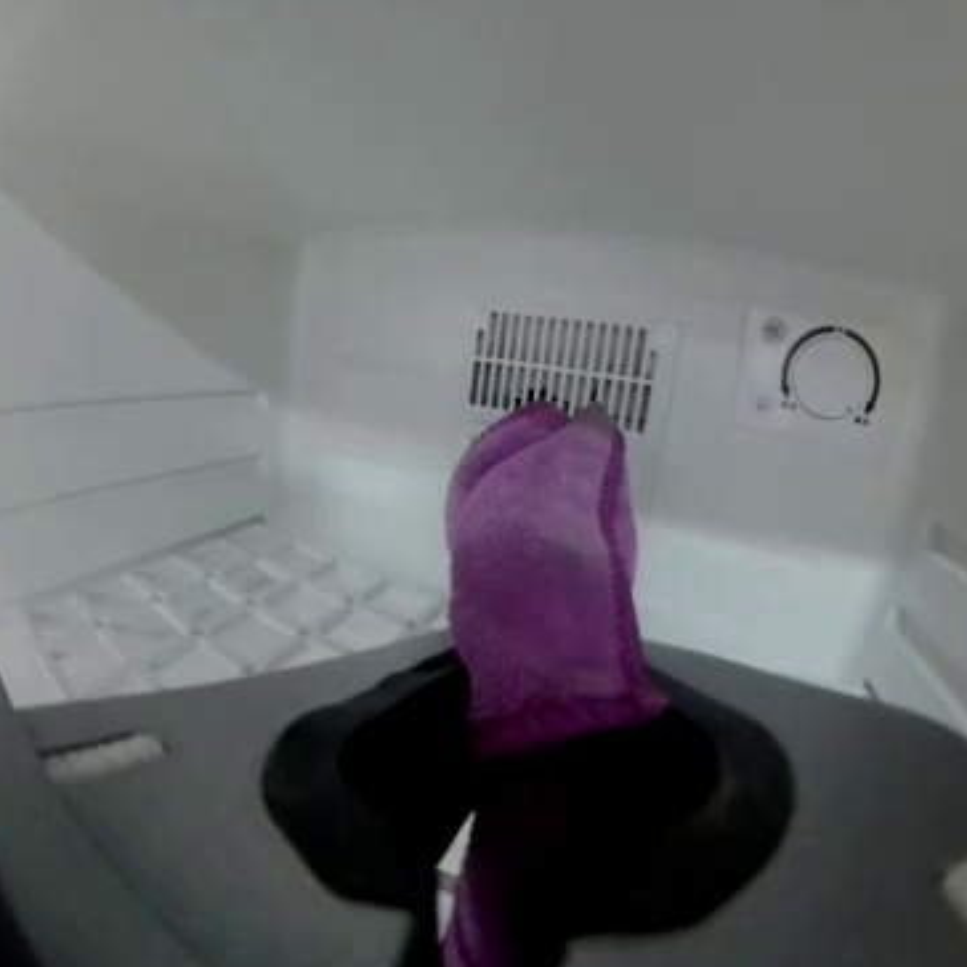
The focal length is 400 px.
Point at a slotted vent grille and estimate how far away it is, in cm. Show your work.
Pixel: (567, 359)
Edge pixels: (473, 353), (661, 384)
Apparent size = sqrt((661 - 473)^2 + (384 - 353)^2) = 191 px
Real size ≈ 8.5 cm
Depth = focal length * real size / apparent size = 400 * 8.5 / 191 = 17.8 cm
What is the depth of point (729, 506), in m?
0.156
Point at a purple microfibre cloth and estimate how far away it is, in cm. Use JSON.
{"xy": [537, 503], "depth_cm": 9.7}
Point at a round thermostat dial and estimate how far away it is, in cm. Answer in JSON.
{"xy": [832, 381], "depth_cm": 13.7}
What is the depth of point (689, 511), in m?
0.162
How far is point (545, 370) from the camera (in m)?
0.174
